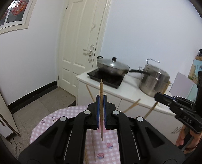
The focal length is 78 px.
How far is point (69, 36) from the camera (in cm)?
112.2
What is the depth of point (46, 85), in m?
1.40
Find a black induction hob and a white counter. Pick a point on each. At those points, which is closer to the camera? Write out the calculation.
Black induction hob: at (107, 78), depth ~ 63.8 cm
White counter: at (127, 93), depth ~ 56.1 cm
Compare the depths: 56.1 < 63.8
Closer: white counter
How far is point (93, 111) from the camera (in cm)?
8.2
